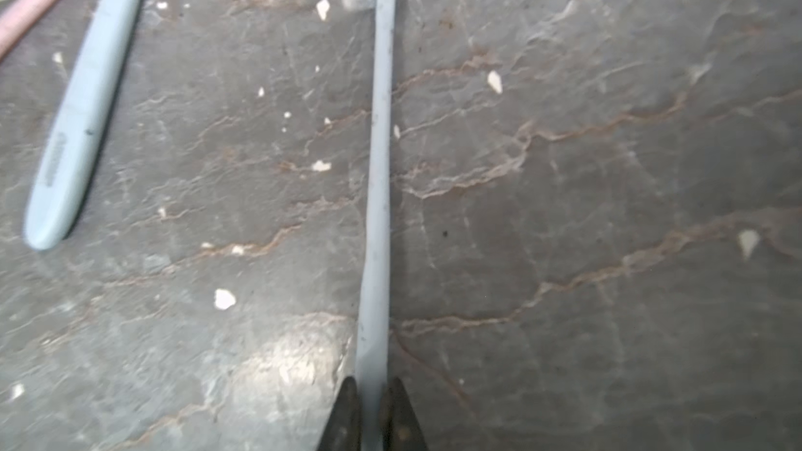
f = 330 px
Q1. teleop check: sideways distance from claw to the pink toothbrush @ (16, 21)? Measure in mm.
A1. For the pink toothbrush @ (16, 21): 135 mm left.

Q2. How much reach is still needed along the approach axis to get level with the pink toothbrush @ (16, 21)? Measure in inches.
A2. 2.9 in more.

